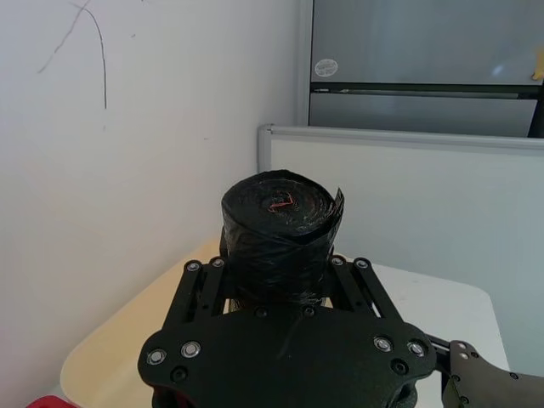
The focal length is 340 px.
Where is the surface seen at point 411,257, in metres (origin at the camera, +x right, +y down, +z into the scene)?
(0.339, 0.120, 0.815)

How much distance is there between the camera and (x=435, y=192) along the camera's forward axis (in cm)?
74.5

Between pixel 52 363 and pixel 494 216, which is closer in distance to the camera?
pixel 52 363

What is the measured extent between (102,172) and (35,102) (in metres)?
0.110

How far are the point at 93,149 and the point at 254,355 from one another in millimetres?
394

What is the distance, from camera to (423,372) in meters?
0.094

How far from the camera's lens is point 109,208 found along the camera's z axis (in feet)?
1.453

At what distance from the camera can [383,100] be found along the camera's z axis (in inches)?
39.81

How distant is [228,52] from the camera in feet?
2.163

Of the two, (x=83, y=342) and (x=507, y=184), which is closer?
(x=83, y=342)

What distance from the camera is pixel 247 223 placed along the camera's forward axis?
12.9 cm

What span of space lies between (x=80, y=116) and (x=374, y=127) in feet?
2.848

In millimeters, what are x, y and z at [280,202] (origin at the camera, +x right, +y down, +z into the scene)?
(3, -2, 138)

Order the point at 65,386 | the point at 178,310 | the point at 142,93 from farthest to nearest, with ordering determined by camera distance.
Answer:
the point at 142,93
the point at 65,386
the point at 178,310

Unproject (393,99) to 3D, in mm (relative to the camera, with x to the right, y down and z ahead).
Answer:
(364, -324, 1001)

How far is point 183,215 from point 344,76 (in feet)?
2.314

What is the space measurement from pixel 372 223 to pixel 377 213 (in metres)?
0.030

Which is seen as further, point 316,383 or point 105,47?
point 105,47

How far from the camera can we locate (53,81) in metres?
0.352

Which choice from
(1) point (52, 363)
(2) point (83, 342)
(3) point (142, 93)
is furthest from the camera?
(3) point (142, 93)

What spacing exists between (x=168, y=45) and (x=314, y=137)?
397mm

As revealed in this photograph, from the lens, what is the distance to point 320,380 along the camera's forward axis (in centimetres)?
9.0

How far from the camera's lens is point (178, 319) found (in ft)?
0.406
